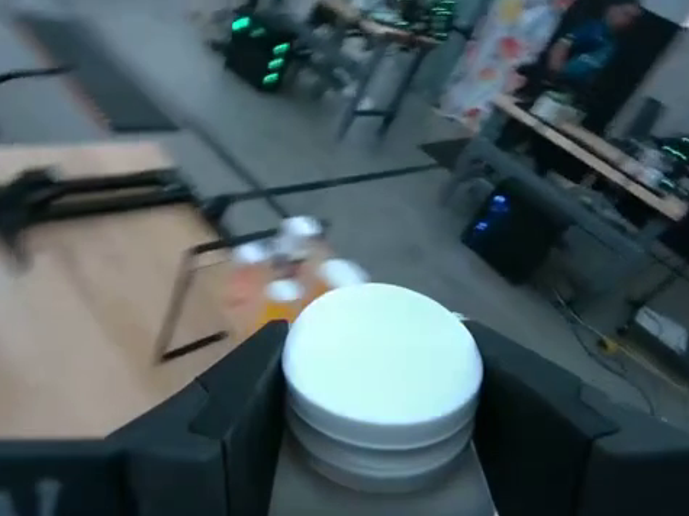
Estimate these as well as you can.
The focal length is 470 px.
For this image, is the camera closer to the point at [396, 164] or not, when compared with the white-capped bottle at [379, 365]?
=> nope
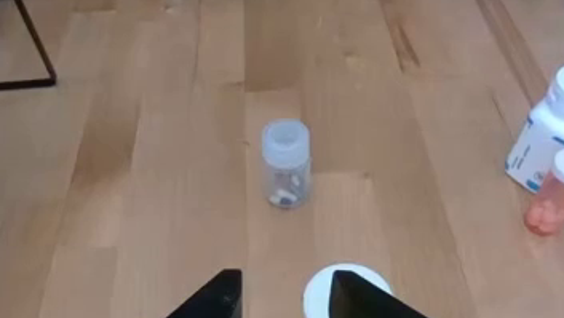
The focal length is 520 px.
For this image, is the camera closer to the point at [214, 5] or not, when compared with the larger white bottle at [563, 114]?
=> nope
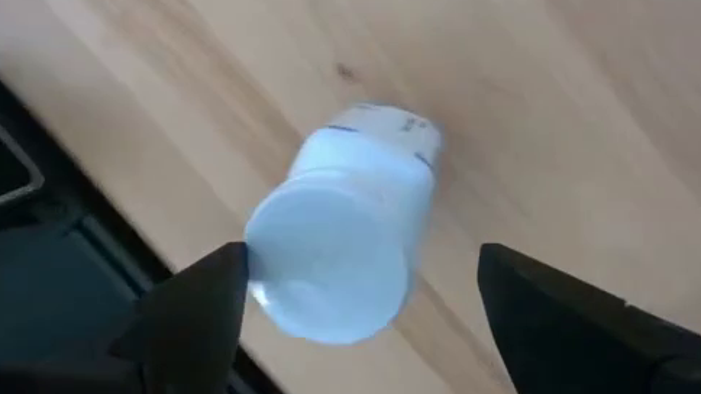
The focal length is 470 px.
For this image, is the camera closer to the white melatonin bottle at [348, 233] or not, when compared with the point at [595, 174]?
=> yep
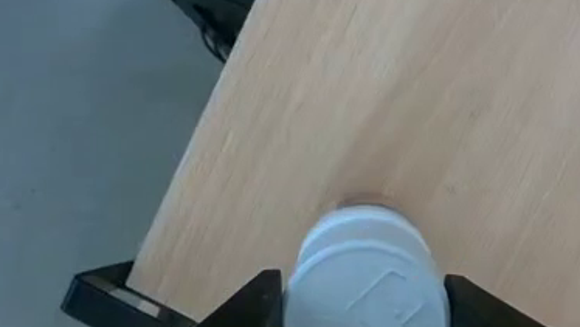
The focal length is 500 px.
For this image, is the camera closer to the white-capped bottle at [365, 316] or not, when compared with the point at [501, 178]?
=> yep
